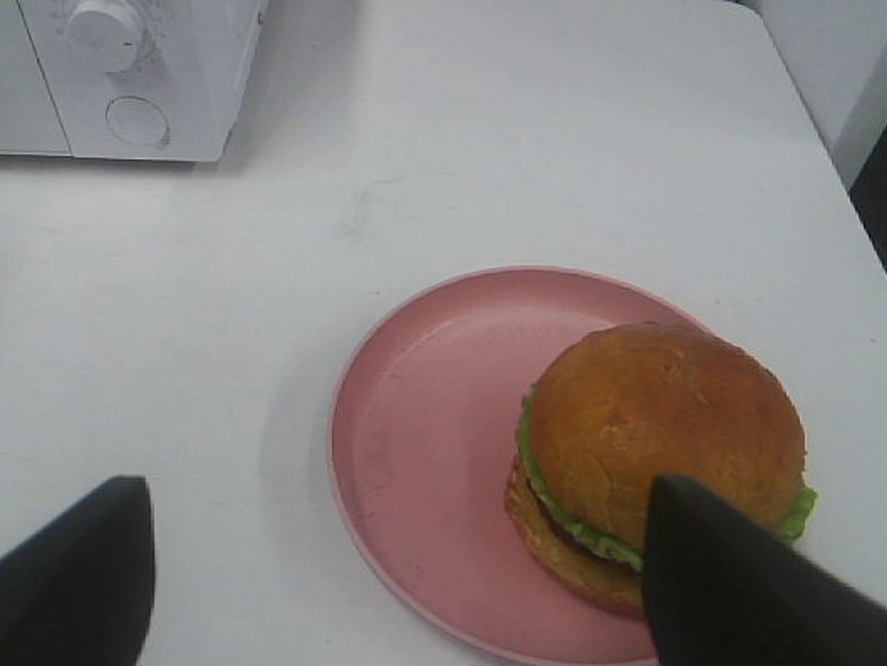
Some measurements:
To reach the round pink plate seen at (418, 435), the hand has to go right.
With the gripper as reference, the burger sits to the right.
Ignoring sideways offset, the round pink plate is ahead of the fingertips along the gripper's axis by 259 mm.
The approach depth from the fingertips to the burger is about 162 mm.
